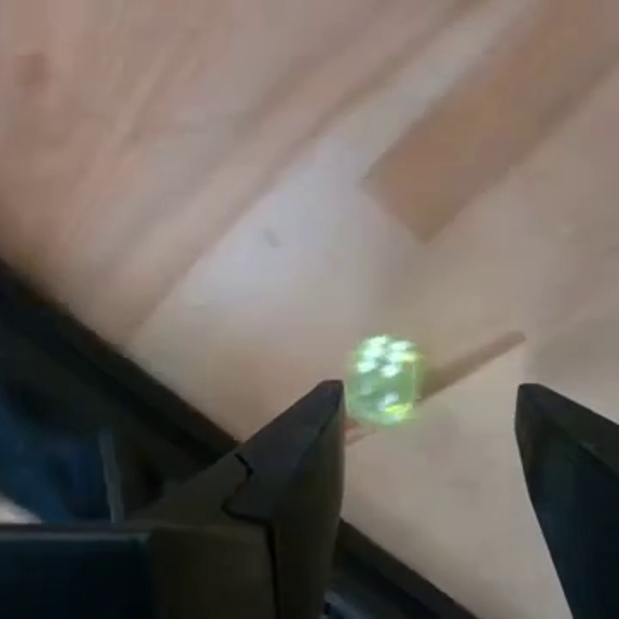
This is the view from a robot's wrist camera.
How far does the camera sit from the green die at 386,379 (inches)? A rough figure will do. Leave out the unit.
5
